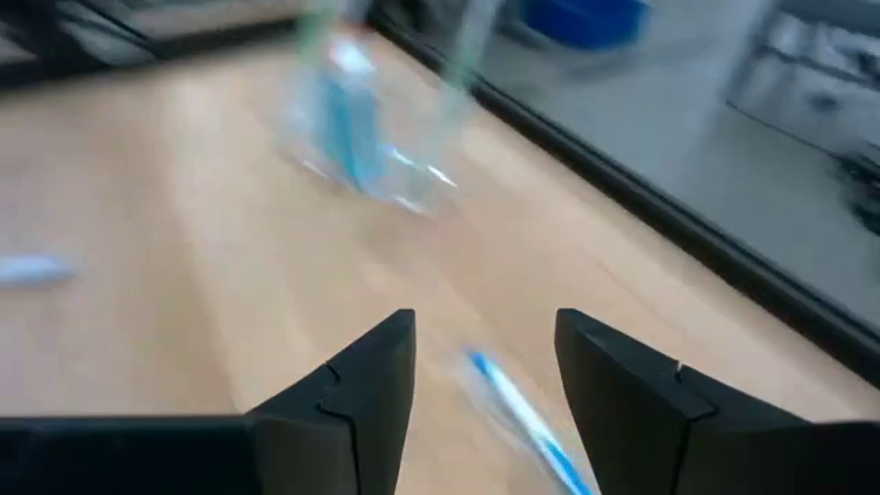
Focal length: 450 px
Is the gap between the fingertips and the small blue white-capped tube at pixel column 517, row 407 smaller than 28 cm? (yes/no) yes
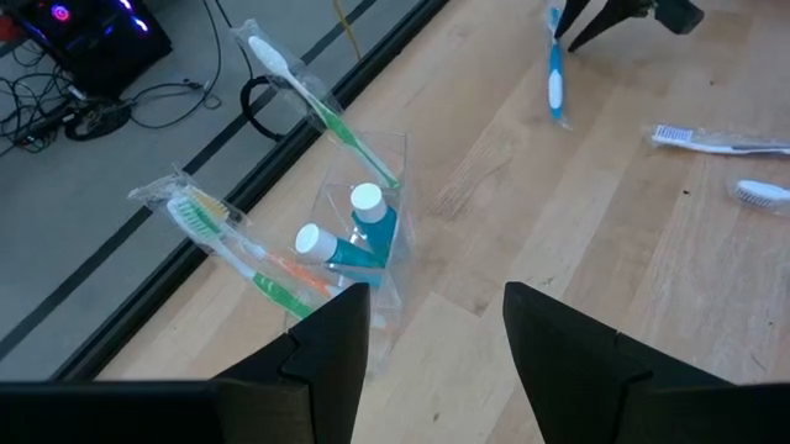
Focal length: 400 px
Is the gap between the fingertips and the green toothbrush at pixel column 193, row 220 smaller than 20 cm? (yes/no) yes
